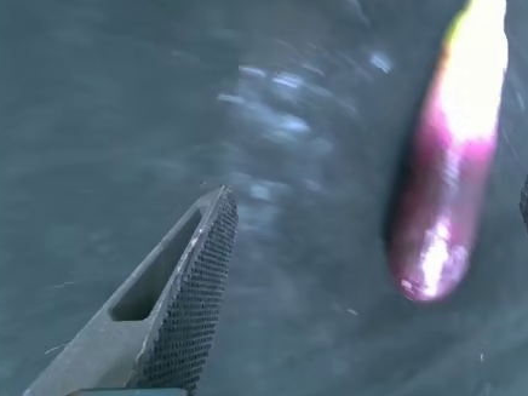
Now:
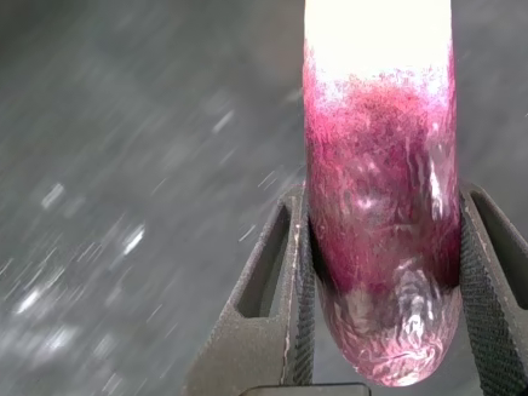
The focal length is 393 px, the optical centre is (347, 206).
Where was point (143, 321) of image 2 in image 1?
[362, 134]
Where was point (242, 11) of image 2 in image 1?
out of view
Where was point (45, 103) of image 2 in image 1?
out of view
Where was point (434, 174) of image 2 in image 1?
moved
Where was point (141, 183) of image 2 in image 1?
[411, 13]
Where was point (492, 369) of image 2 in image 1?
on the gripper
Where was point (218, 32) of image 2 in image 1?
out of view
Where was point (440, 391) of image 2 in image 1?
[526, 289]
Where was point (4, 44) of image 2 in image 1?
out of view
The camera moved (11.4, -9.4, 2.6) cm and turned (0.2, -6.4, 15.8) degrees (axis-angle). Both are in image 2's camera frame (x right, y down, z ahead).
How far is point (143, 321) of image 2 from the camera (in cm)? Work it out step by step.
Same point in image 1: (362, 134)
Lens distortion: small
Corrected for the turn = (362, 134) rotated by (-0.2, 6.4, -15.8) degrees = (386, 127)
Disparity in x = 386 - 143 = 243 px
Pixels from centre = 386 - 347 = 39 px
Depth = (focal length * move right - pixels from centre * move ahead) / disparity = (393 * 11.4 - 39 * 2.6) / 243 = (4480.2 - 101.4) / 243 = 4378.8 / 243 = 18.0 cm
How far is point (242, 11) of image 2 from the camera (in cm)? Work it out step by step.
Same point in image 1: out of view, so can't triangulate
Estimated depth ≈ 16.2 cm
